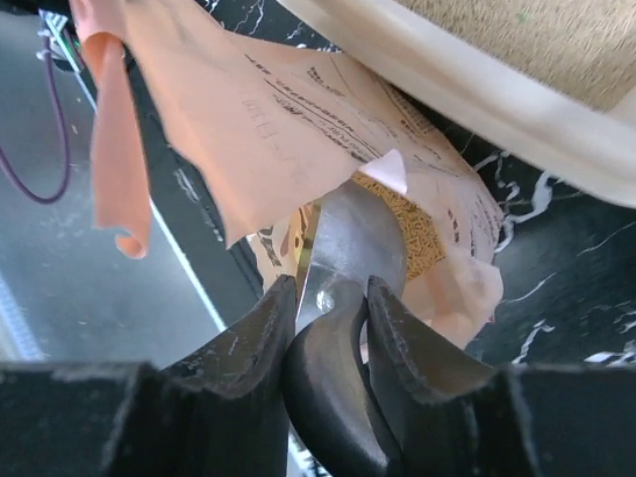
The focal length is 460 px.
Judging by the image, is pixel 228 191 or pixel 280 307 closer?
pixel 280 307

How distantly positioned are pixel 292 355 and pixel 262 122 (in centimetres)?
9.4

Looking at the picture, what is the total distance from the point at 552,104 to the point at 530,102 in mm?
11

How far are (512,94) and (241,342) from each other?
202 mm

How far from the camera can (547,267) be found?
34.0 cm

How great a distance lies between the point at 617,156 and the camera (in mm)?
223

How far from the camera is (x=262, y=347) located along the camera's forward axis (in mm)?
89

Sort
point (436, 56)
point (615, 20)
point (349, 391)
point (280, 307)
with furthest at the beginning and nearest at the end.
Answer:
point (615, 20), point (436, 56), point (280, 307), point (349, 391)

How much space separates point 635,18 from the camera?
0.911 ft

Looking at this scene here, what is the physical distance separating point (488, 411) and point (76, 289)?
0.67 meters

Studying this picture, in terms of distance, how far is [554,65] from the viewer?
30.7cm

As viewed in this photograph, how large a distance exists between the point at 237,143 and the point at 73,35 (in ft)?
1.71

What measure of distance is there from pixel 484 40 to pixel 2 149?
64.3 cm

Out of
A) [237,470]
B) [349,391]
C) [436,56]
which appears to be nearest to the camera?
[237,470]

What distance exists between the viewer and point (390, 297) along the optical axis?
12.1 cm

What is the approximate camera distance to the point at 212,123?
148 millimetres

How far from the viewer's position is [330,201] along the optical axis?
0.558ft

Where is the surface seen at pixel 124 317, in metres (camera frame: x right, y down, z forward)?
(-0.240, 0.098, 0.577)

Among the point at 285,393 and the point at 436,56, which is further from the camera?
the point at 436,56

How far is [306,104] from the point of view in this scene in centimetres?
19.9

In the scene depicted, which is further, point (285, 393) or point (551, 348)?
point (551, 348)

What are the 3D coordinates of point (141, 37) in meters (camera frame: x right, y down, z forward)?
(-0.055, -0.062, 0.142)

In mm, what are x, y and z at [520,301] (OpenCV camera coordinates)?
(161, 50, 354)
